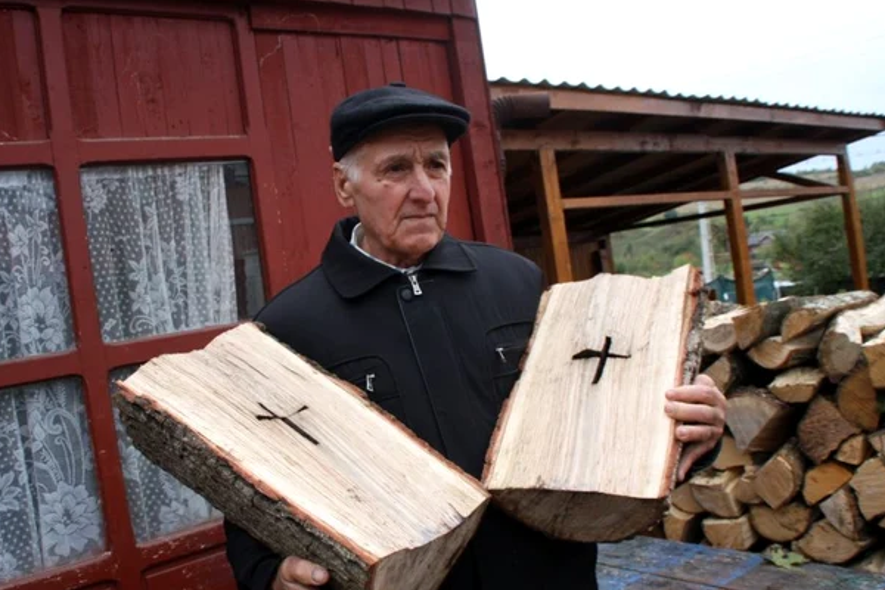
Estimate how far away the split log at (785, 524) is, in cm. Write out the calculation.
Endpoints: (750, 523), (815, 517)
Physical span ≈ 30.0 cm
Apparent span = √((815 - 750)² + (523 - 517)²) = 65 px
Focal length ≈ 730 px
Distance from the camera = focal length × physical span / apparent span = 730 × 30.0 / 65 = 336.9 cm
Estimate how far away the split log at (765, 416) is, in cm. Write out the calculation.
Endpoints: (725, 419), (795, 419)
Physical span ≈ 33.1 cm
Apparent span = 795 - 725 = 70 px
Distance from the camera = focal length × physical span / apparent span = 730 × 33.1 / 70 = 345.2 cm
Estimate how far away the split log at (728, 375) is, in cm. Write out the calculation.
Endpoints: (715, 384), (742, 358)
Physical span ≈ 18.7 cm
Apparent span = √((742 - 715)² + (384 - 358)²) = 37 px
Distance from the camera = focal length × physical span / apparent span = 730 × 18.7 / 37 = 368.9 cm
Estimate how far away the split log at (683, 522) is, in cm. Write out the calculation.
Endpoints: (662, 523), (700, 523)
Physical span ≈ 19.2 cm
Apparent span = 700 - 662 = 38 px
Distance from the camera = focal length × physical span / apparent span = 730 × 19.2 / 38 = 368.8 cm
